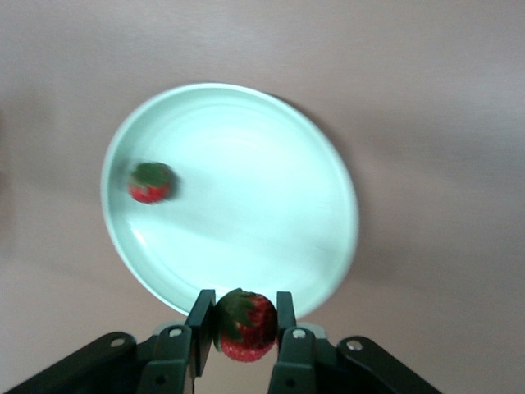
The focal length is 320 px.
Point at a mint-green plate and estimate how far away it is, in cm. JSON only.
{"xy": [259, 217], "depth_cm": 26.1}
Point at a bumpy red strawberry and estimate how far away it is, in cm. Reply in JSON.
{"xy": [150, 180], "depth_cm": 25.2}
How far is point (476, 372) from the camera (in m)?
0.27
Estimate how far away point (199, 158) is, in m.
0.26
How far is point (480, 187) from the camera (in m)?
0.23
